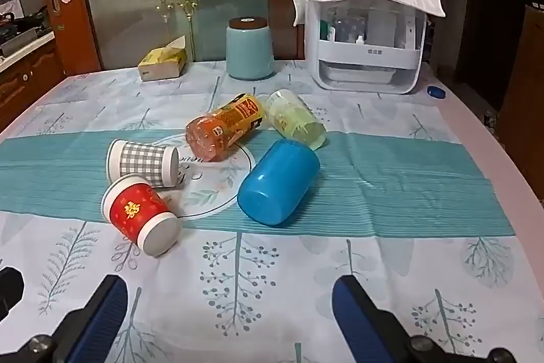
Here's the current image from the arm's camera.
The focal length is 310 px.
Question: Which one is the better candidate to be covered up by placing the other over it, the white cloth-covered organiser at (363, 63) or the red paper cup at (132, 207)?
Options: the white cloth-covered organiser | the red paper cup
Answer: the red paper cup

Question: Would a computed width ratio of the white cloth-covered organiser at (363, 63) over the red paper cup above one be a mistake?
Options: yes | no
Answer: no

